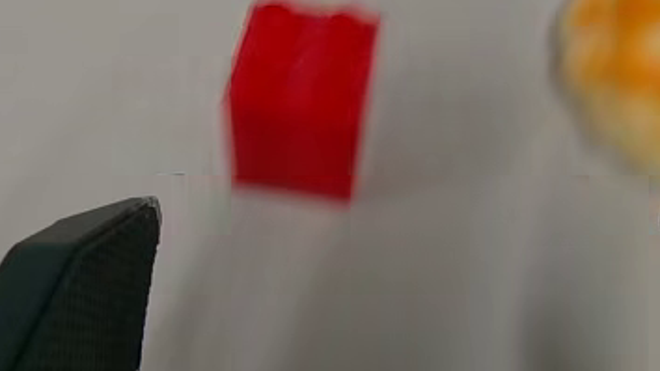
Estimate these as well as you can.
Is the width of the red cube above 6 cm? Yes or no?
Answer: no
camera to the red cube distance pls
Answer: Its depth is about 17.0 cm.
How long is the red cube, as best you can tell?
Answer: I'd say 4.6 cm.
